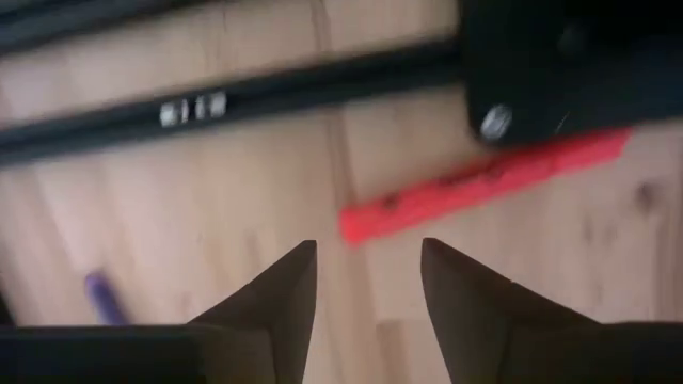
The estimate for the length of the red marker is 0.126 m.
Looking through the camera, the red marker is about 0.150 m away.
